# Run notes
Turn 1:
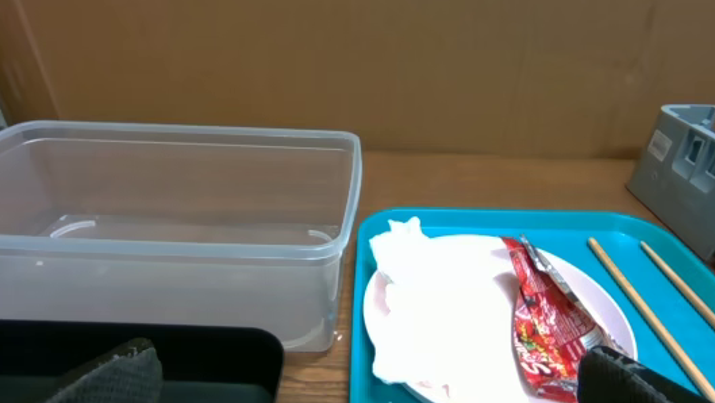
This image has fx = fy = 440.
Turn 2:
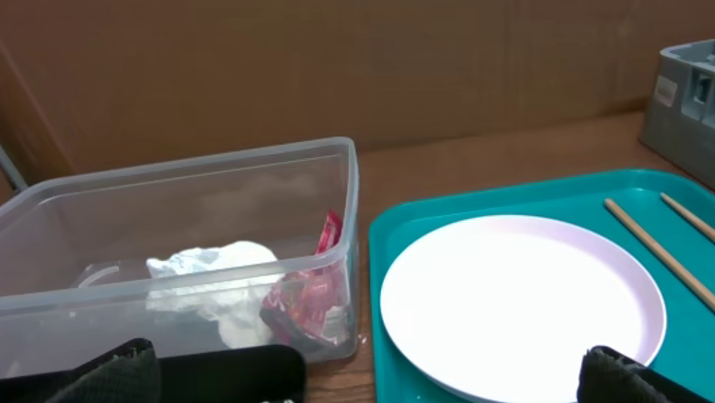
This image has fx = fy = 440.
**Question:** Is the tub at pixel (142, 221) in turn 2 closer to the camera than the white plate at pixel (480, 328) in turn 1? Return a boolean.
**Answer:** False

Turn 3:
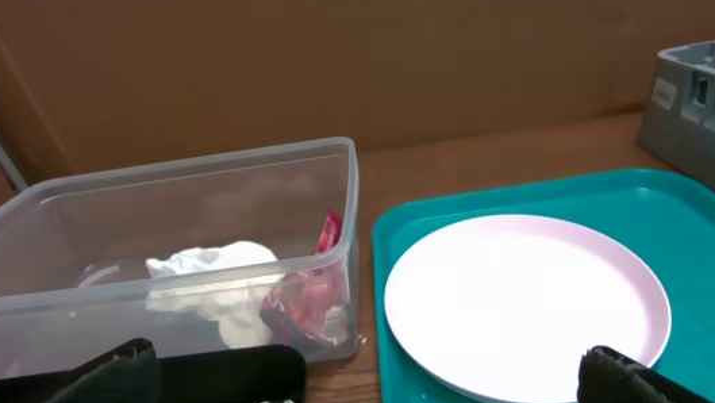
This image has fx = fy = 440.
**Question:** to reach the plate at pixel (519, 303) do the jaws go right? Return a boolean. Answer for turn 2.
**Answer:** True

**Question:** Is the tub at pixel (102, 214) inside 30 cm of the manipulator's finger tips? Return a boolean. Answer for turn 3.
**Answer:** False

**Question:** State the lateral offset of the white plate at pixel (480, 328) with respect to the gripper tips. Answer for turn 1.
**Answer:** Right: 8.0 cm

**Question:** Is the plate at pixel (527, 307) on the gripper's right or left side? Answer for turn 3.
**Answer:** Right

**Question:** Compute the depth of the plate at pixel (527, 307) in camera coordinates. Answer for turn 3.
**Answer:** ~31.5 cm

